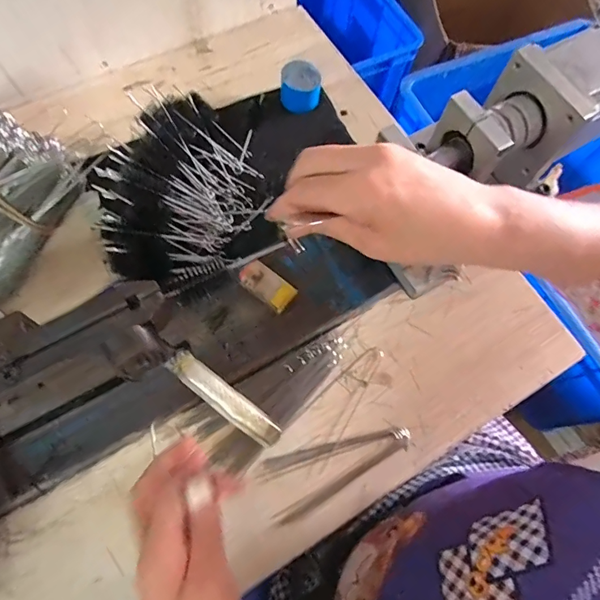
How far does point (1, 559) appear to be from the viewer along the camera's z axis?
362 mm

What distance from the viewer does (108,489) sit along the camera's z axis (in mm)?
388

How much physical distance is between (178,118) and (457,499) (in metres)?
0.425

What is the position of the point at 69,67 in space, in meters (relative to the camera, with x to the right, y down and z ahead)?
(-0.277, -0.280, 0.514)

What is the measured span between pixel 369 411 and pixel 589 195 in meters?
0.616

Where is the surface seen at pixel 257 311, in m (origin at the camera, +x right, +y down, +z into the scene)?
(-0.040, 0.010, 0.404)

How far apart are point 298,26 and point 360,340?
464 millimetres

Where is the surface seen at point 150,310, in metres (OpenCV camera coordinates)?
(-0.098, 0.007, 0.279)

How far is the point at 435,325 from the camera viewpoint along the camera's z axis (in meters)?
0.461

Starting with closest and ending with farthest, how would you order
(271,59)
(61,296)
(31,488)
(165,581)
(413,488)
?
(165,581) → (31,488) → (413,488) → (61,296) → (271,59)

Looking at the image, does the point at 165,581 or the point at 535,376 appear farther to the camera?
the point at 535,376

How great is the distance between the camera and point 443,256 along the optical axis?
0.243 m

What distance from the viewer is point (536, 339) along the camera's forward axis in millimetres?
458

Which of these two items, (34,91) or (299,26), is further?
(299,26)

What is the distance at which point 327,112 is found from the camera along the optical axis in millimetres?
553

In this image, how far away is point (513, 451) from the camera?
454 mm

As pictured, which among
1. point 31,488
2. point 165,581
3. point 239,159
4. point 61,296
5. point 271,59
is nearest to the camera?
point 165,581

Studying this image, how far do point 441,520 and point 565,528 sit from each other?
8.7 centimetres

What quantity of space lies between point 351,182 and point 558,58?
0.253 m

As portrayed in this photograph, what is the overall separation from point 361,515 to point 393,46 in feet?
3.242

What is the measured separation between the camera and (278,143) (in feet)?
1.722

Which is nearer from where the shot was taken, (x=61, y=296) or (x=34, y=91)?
(x=61, y=296)

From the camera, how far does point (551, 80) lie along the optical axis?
338 millimetres
